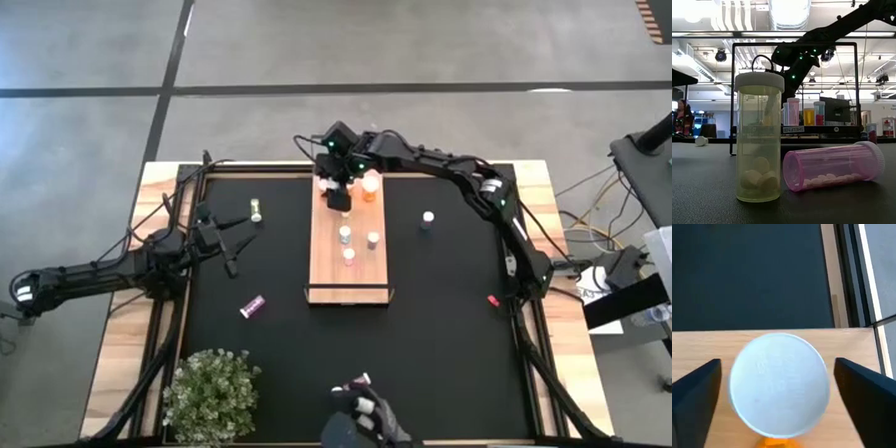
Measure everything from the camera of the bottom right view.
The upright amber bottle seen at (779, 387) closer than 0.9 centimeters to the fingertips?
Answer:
no
